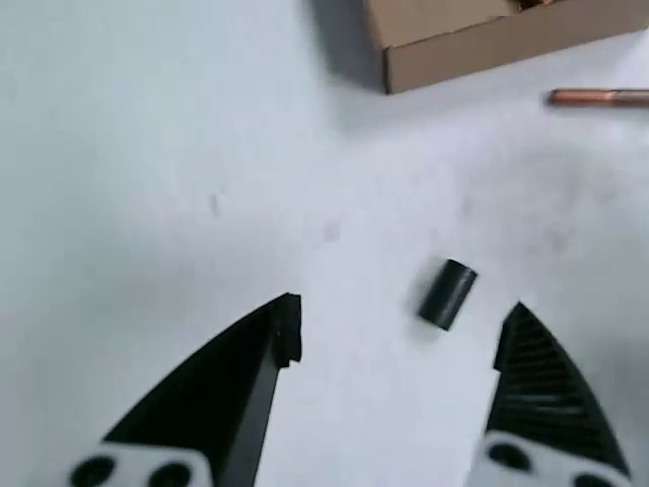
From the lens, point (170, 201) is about 27.9 centimeters away.
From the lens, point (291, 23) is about 28.6 centimeters away.
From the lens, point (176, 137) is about 28.5 centimeters away.
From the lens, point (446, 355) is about 24.0 centimeters away.
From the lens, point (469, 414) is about 23.4 centimeters away.
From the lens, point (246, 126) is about 27.9 centimeters away.
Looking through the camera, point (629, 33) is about 25.5 centimeters away.
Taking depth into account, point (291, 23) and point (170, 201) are 13.3 centimeters apart.
